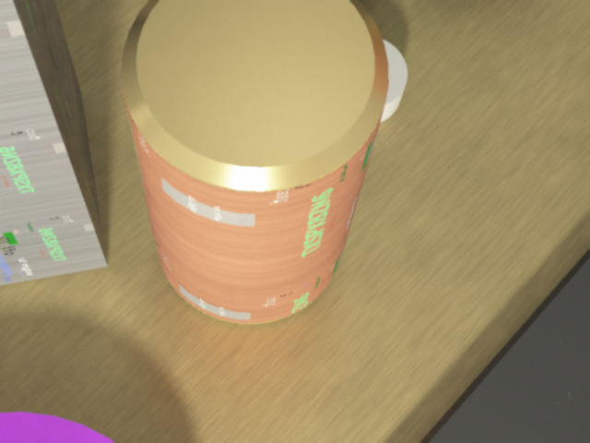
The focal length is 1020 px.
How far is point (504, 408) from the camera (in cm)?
33.1
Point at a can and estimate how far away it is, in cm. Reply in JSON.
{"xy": [253, 143], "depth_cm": 23.9}
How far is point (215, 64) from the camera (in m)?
0.246
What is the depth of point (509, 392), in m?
0.333
